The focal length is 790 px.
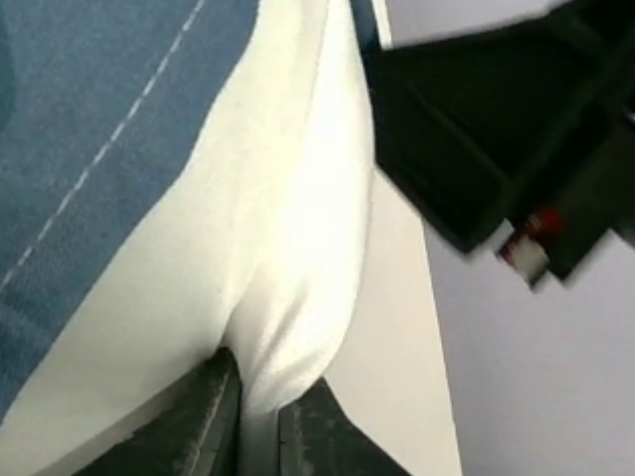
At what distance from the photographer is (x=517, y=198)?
215 mm

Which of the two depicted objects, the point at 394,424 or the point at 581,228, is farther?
the point at 394,424

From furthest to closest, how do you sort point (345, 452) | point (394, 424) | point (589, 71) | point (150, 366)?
point (394, 424), point (589, 71), point (150, 366), point (345, 452)

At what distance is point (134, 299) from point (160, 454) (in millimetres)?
35

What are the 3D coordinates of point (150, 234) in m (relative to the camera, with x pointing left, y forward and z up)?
(0.027, 0.125, 0.000)

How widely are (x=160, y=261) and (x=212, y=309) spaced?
1.2 centimetres

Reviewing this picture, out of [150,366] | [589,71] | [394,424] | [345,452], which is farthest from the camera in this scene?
[394,424]

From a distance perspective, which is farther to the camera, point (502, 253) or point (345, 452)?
point (502, 253)

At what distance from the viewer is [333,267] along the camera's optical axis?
0.457ft

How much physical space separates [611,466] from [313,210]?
57.6cm

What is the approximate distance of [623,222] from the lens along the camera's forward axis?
8.32 inches

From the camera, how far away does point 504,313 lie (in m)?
0.65

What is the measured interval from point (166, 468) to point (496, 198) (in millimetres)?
150

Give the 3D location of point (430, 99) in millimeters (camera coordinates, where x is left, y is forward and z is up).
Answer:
(-32, 229, 39)

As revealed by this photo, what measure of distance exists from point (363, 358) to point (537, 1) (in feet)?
0.99

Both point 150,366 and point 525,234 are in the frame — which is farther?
point 525,234

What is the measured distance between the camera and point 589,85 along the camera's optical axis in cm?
20.0

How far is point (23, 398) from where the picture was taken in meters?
0.11

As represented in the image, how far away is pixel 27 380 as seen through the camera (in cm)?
11.1

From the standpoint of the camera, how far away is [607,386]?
622 millimetres

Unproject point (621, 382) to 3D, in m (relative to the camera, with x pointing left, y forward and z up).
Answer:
(-0.238, 0.617, -0.113)

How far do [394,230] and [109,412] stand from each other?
0.47 metres

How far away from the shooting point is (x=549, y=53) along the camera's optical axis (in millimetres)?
208
